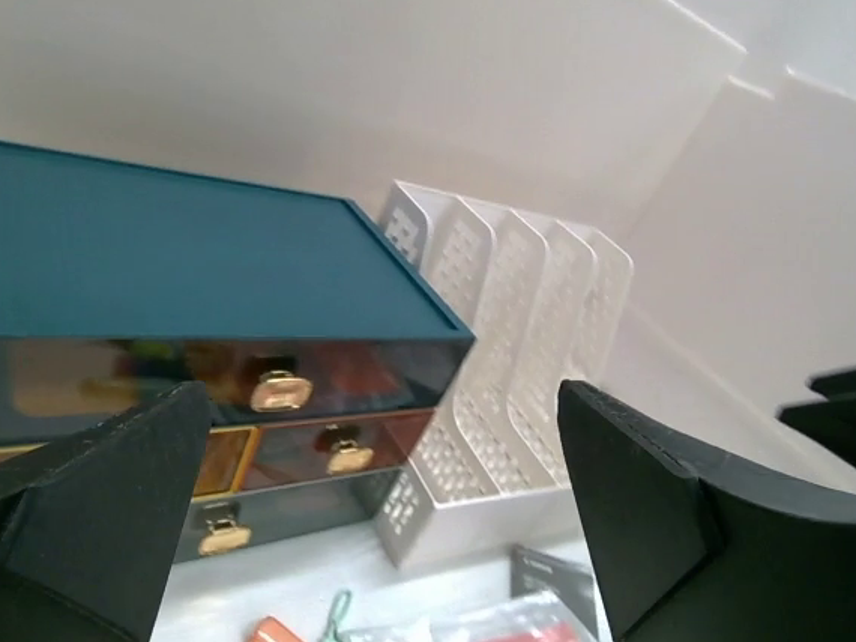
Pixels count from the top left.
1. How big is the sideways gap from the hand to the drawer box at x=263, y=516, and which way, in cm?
Close to 10.7 cm left.
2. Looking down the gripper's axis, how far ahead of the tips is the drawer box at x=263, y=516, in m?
0.101 m in the pointing direction.
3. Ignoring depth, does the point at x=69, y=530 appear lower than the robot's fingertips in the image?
Yes.
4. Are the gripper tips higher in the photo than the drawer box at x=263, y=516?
Yes.
